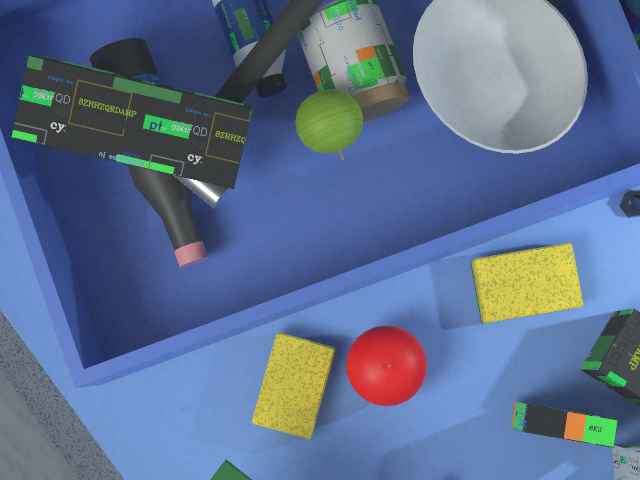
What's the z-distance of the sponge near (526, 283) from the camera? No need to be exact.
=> Its depth is about 112 cm.
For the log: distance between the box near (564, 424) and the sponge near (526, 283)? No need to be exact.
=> Just about 15 cm.
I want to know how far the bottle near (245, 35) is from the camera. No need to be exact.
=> Around 112 cm.
